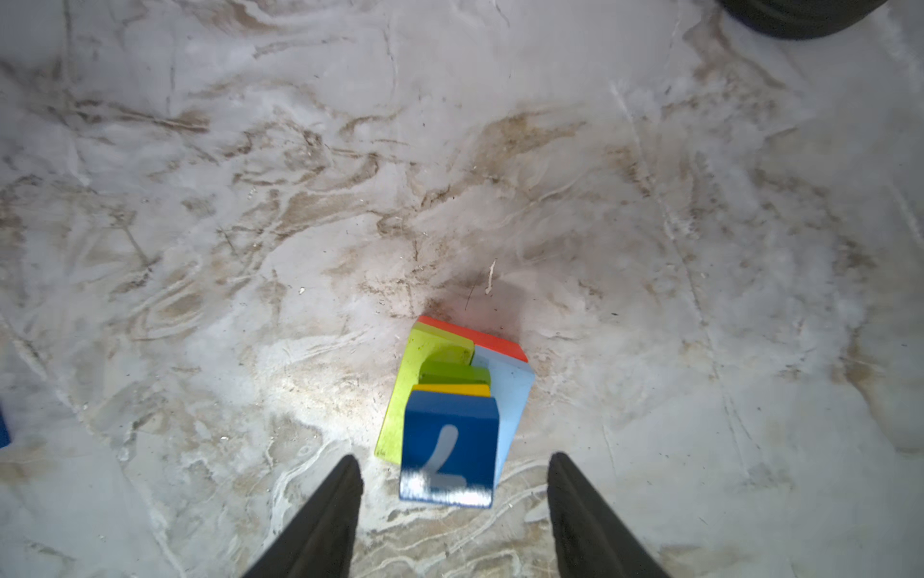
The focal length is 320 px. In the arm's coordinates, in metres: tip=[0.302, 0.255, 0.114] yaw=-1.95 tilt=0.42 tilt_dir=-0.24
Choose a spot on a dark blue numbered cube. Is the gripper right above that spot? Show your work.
Dark blue numbered cube: pixel (450, 441)
Where the gripper would land: (452, 462)
Error right in the picture ≈ 0.000 m
Error up in the picture ≈ 0.006 m
Picture right, in the arm's axes = (cos(yaw), sin(yaw)) = (cos(-1.95), sin(-1.95)) = (-0.370, -0.929)
Picture up, in the arm's axes = (-sin(yaw), cos(yaw)) = (0.929, -0.370)
Move = error right × picture right + error up × picture up = 0.000 × (-0.370, -0.929) + 0.006 × (0.929, -0.370) = (0.006, -0.002) m
Target = tip + move = (0.302, 0.255) + (0.006, -0.002) = (0.308, 0.253) m
Distance to move = √(0.006² + (-0.002)²) = 0.006 m
Lined up (within 0.02 m)? 0.006 < 0.02, so yes
